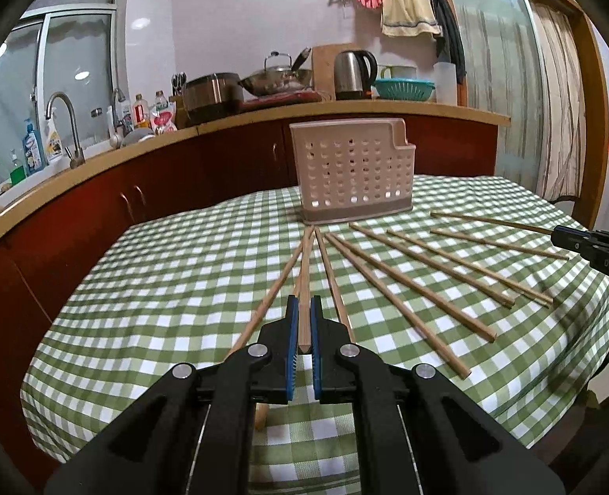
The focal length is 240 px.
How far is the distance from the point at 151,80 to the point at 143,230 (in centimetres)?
126.6

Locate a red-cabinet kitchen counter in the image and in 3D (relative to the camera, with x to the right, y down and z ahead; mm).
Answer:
(242, 119), at (-216, -444, 739)

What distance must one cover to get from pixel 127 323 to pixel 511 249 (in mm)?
485

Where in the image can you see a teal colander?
[405,87]

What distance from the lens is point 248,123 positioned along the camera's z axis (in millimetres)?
740

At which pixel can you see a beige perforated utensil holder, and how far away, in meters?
(354, 175), 0.322 meters

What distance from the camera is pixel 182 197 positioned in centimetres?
77.7

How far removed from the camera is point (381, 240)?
11.76 inches

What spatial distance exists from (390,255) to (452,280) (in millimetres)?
80

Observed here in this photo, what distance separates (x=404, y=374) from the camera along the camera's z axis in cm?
6.6

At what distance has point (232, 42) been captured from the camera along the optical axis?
1.00 meters

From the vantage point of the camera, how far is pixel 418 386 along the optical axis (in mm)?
56

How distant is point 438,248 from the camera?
0.891 feet

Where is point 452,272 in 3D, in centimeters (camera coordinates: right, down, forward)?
(15.7, 2.7, 22.2)

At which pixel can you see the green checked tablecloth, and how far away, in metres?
(167, 273), 0.292 metres

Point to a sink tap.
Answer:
(73, 124)

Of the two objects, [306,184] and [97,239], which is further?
[97,239]

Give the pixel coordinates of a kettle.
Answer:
(354, 74)

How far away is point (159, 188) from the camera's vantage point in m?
0.66

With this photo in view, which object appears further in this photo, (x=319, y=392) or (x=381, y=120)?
(x=381, y=120)

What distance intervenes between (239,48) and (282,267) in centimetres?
144.4

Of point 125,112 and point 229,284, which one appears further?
point 125,112

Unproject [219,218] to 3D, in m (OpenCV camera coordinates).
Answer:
(-0.156, -0.053, 0.427)
